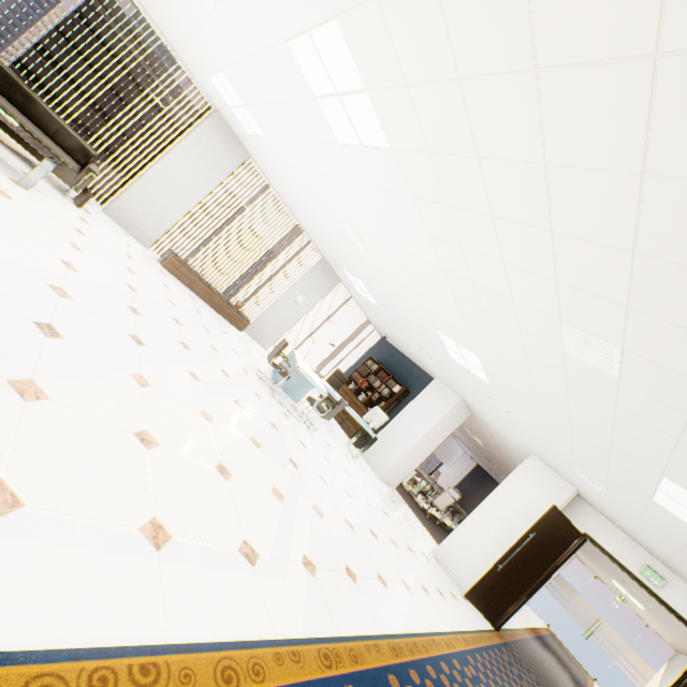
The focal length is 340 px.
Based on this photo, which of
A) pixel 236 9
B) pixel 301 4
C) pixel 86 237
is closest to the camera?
pixel 301 4

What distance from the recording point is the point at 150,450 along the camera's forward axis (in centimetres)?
236

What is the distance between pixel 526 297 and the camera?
3.15 metres

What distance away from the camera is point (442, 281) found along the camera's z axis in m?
4.38

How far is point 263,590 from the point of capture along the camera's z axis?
2197 mm

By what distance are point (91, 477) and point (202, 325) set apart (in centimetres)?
461

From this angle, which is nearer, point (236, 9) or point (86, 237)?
point (236, 9)

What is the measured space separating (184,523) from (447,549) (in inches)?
269

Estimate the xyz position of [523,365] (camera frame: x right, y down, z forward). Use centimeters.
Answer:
(227, 28, 434)

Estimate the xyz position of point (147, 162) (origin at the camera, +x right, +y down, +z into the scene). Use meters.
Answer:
(-3.99, -3.68, 7.00)

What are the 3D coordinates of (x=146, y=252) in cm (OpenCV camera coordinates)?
(-402, -185, 701)

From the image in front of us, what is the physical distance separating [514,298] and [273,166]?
5.44 m

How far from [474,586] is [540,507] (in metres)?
1.99

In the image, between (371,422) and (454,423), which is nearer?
(371,422)

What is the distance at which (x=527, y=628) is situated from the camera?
9.73 meters

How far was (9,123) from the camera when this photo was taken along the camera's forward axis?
158 inches

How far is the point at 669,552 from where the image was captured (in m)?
5.23

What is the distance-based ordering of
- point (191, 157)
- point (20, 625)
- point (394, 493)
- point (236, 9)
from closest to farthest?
1. point (20, 625)
2. point (236, 9)
3. point (191, 157)
4. point (394, 493)

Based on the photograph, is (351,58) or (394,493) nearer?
(351,58)

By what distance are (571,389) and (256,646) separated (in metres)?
3.74

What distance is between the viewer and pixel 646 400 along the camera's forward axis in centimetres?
288

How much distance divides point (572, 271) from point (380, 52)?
6.61ft

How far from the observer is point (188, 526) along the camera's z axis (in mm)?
2096
